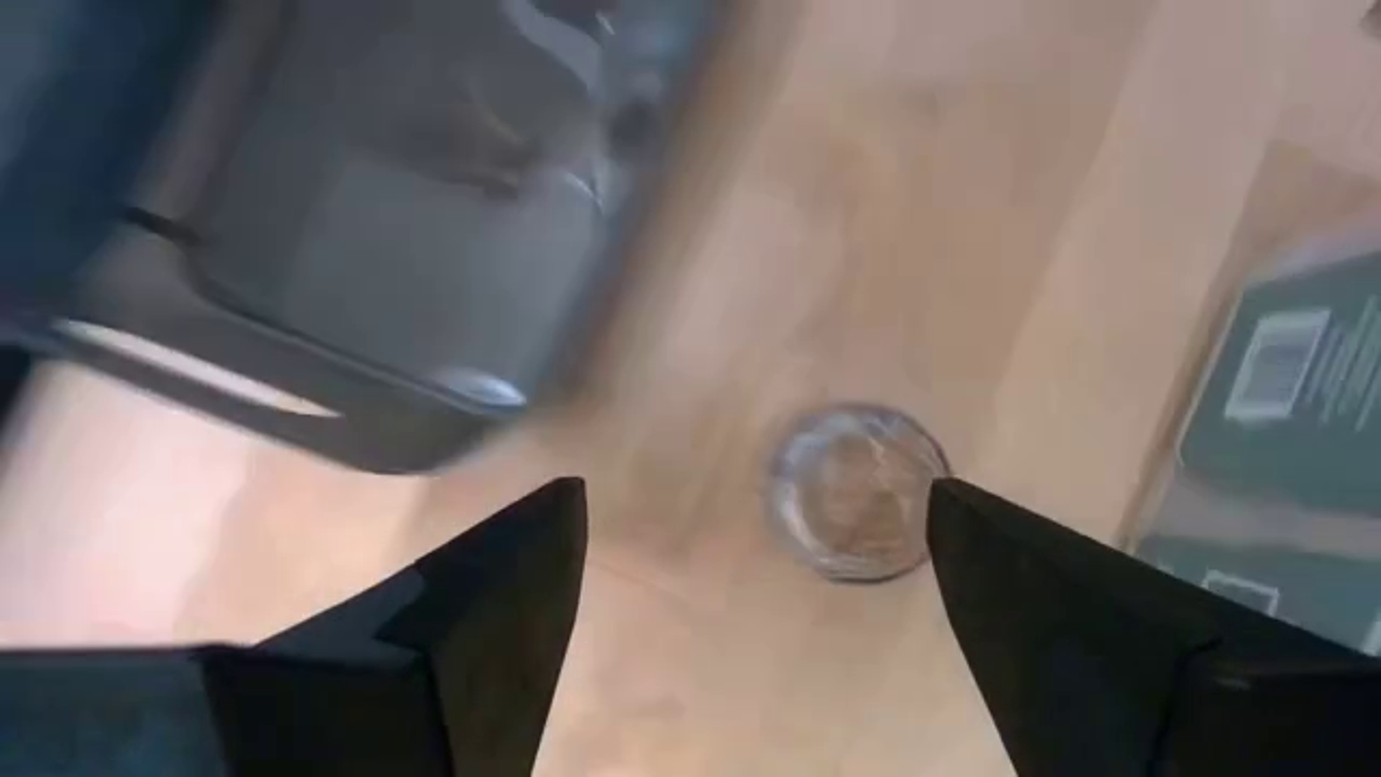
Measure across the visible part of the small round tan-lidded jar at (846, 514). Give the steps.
Actual span ≈ 5.1 cm
Endpoints: (829, 579), (877, 406)
Apparent span = √((877 - 829)² + (579 - 406)²) = 180 px
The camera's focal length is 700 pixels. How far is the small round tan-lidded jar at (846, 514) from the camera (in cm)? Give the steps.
Depth = focal length × actual span / apparent span = 700 × 5.1 / 180 = 19.8 cm
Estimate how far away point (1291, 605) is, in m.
0.138
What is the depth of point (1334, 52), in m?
0.209
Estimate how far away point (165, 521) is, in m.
0.197
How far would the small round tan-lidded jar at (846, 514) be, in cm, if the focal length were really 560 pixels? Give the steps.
Depth = focal length × actual span / apparent span = 560 × 5.1 / 180 = 15.9 cm
